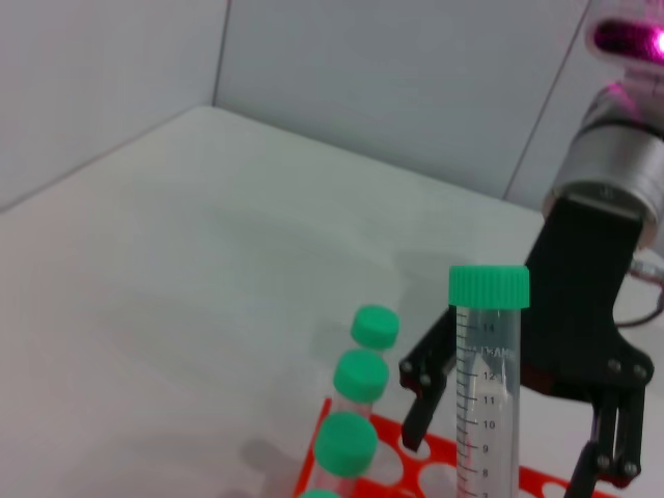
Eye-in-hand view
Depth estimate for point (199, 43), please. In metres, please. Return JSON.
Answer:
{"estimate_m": 0.680}
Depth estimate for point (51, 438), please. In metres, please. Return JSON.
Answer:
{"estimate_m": 0.320}
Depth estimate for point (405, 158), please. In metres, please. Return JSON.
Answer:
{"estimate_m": 0.775}
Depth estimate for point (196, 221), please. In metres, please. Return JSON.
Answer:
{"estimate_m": 0.534}
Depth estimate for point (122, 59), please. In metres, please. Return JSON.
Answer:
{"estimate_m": 0.546}
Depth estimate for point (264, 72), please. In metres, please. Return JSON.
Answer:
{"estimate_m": 0.752}
